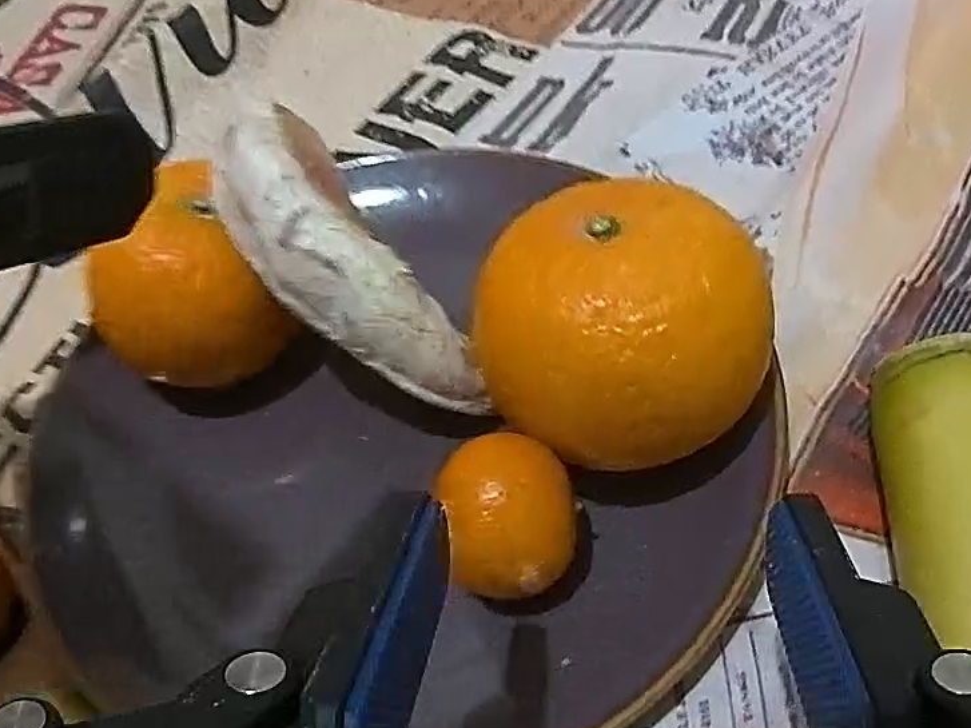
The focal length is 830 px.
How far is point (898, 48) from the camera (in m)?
0.275
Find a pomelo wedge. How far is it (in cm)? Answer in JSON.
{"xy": [346, 271], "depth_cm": 17.2}
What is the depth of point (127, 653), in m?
0.152
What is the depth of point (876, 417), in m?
0.182
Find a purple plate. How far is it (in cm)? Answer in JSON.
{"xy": [198, 500], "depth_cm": 19.1}
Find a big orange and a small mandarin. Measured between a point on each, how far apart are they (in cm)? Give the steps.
Big orange: pixel (625, 341), depth ≈ 15.8 cm
Small mandarin: pixel (509, 514), depth ≈ 15.6 cm
Gap in the image plane ≈ 4.0 cm
Depth gap = 15.8 - 15.6 = 0.2 cm
Total distance = √(gap in the image plane² + depth gap²) = √(4.0² + 0.2²) = 4.0 cm
